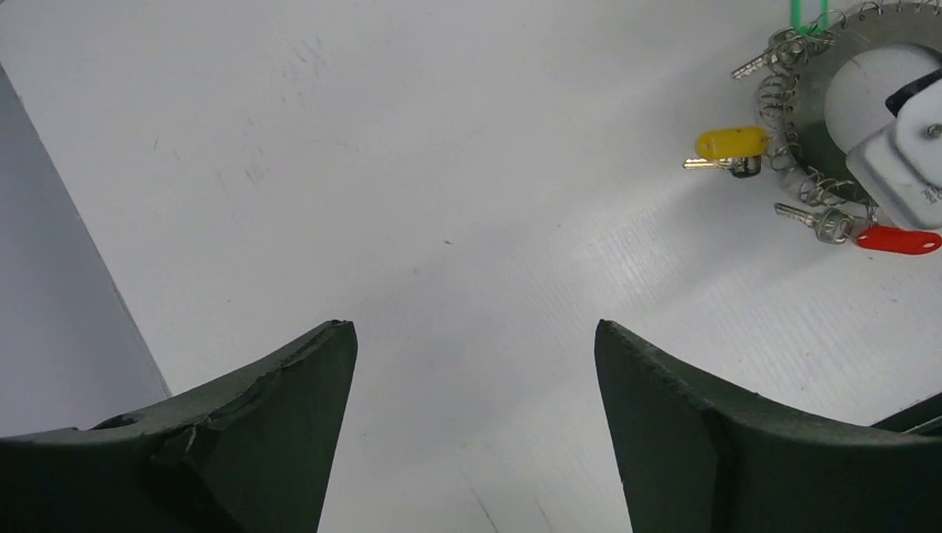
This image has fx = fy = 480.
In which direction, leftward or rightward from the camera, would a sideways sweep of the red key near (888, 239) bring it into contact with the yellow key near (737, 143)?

Leftward

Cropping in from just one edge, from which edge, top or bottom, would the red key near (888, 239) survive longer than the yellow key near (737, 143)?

Top

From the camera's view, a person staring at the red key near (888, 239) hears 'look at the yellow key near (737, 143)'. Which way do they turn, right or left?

Left

